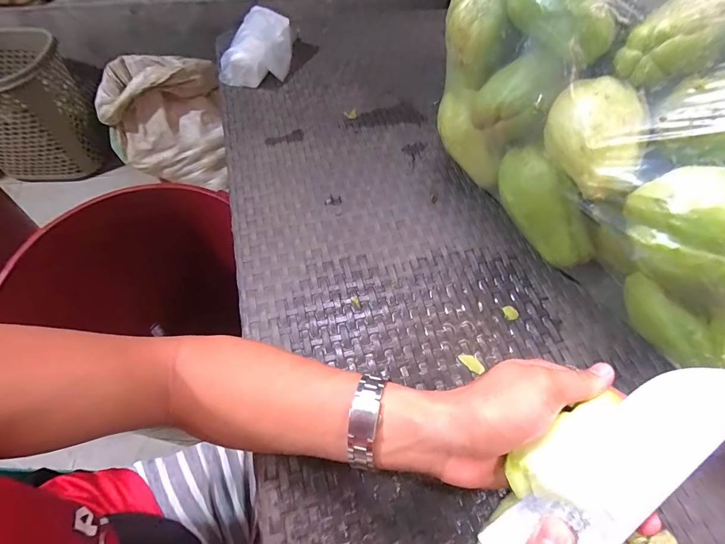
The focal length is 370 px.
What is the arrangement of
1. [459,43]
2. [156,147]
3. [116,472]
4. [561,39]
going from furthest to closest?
1. [156,147]
2. [116,472]
3. [459,43]
4. [561,39]

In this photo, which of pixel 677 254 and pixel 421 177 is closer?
pixel 677 254

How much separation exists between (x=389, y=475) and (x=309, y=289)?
0.20 m

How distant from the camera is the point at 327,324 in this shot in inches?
15.26

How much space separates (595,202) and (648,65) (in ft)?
0.34

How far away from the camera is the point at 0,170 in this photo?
1259 mm

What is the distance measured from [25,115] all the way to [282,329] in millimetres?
1290

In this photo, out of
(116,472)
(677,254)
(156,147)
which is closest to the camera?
(677,254)

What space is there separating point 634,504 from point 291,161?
48.8 centimetres

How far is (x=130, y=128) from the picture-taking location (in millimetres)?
1148

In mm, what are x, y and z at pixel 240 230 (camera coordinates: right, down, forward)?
(-147, -48, 446)

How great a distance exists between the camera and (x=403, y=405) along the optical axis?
24.2 centimetres

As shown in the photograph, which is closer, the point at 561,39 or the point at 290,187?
the point at 561,39

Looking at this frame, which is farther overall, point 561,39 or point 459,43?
point 459,43

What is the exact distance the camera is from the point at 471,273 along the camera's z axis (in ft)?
1.42

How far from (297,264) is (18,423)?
26.9cm

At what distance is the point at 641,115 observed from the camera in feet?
0.98

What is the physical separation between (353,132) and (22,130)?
123.5 centimetres

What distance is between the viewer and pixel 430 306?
411 mm

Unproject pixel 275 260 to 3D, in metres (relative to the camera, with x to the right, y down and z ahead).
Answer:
(-0.101, -0.012, 0.430)

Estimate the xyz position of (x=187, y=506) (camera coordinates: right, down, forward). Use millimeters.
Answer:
(-214, 287, 436)

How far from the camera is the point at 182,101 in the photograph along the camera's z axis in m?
1.17

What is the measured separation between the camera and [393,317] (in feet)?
1.31
